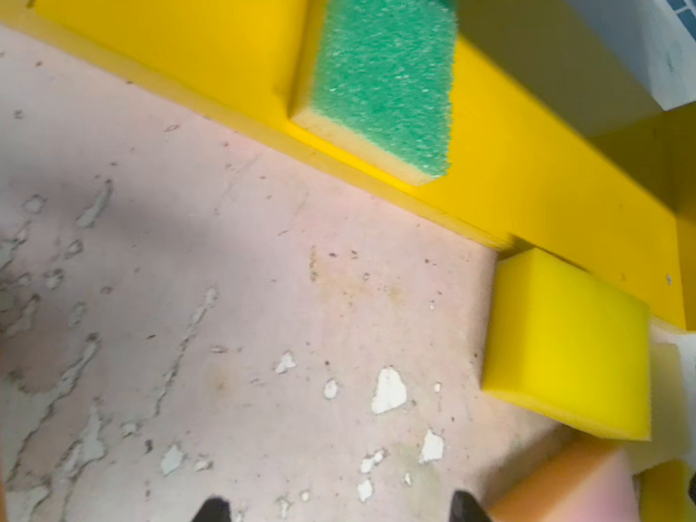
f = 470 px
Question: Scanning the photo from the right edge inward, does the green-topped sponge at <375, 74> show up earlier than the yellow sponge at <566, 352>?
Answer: no

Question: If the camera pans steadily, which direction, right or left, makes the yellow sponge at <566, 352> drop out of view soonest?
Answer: left

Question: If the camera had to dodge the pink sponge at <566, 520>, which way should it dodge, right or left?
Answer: left

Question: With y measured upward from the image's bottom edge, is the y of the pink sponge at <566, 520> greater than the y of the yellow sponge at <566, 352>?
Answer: no

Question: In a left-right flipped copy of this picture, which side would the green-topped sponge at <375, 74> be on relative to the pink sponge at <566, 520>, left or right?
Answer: right

